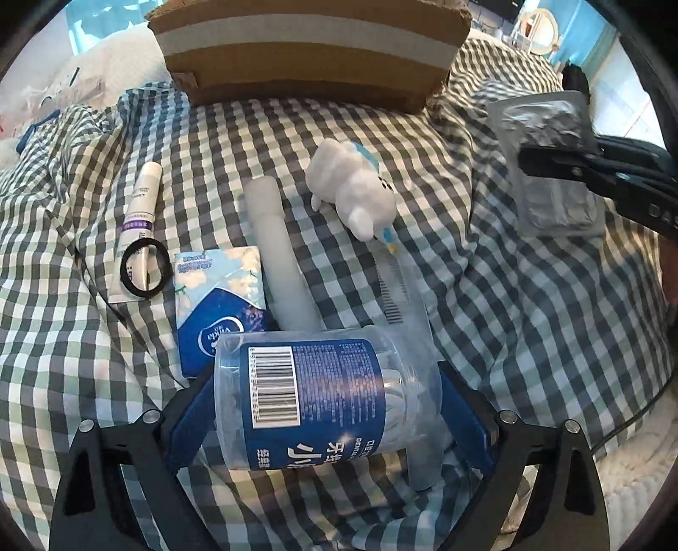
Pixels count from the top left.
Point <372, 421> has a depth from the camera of 8.1cm.
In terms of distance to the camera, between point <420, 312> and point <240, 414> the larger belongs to point <420, 312>.
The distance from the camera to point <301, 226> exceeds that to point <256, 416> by 8.5cm.
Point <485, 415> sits 6.6cm from the camera.
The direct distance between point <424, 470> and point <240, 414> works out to 10.4cm.
